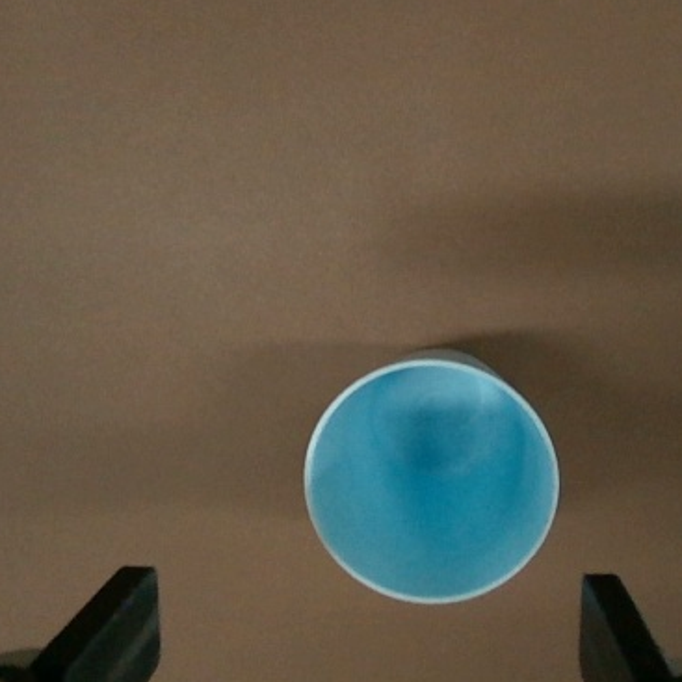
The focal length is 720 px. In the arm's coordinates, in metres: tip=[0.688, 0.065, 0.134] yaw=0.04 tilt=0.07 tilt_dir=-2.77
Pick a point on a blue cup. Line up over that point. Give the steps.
Blue cup: pixel (433, 467)
Where the gripper would land: (414, 449)
Gap right in the image: about 0.008 m
Gap up in the image: about -0.008 m
Image right, in the arm's axes = (cos(yaw), sin(yaw)) = (cos(0.04), sin(0.04)) = (0.999, 0.040)
Image up, in the arm's axes = (-sin(yaw), cos(yaw)) = (-0.040, 0.999)
Move = gap right * image right + gap up * image up = 0.008 * (0.999, 0.040) + (-0.008) * (-0.040, 0.999) = (0.008, -0.008) m
Target = tip + move = (0.688, 0.065) + (0.008, -0.008) = (0.696, 0.057) m
Length of the move = sqrt(0.008^2 + (-0.008)^2) = 0.011 m
Lined up before the move (within 0.02 m)? 0.011 < 0.02, so yes
